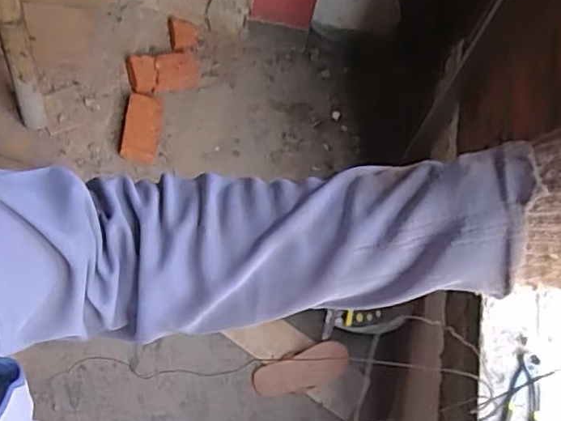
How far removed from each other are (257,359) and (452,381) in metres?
0.420

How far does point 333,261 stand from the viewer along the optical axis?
291mm

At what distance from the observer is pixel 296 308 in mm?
313

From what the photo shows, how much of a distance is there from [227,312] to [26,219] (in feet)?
0.396

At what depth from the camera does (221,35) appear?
194.9 cm

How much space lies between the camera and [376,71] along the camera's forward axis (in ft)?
6.276

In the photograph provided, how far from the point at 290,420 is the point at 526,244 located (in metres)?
1.182

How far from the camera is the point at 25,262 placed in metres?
0.274

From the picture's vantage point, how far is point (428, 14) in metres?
1.791

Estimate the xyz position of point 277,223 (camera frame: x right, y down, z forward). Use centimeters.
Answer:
(-0.3, 0.7, 29.5)

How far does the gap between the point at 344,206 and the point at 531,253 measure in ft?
0.258

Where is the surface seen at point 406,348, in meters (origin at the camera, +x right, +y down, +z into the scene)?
(0.269, 0.311, 1.346)

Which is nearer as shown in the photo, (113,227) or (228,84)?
(113,227)

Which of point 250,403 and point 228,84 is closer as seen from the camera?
point 250,403

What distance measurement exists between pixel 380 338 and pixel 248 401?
1.090ft

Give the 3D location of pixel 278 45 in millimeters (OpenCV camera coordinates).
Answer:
(-24, -505, 1927)

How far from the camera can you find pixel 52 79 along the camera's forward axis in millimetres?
1654

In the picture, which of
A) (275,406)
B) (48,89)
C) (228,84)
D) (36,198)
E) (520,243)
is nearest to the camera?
(520,243)

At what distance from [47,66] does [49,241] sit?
5.128ft

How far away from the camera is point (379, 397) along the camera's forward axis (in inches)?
52.38

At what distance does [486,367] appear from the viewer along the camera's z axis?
104.1 cm

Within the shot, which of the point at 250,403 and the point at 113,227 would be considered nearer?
the point at 113,227

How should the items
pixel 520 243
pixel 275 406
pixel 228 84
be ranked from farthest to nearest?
pixel 228 84 > pixel 275 406 > pixel 520 243
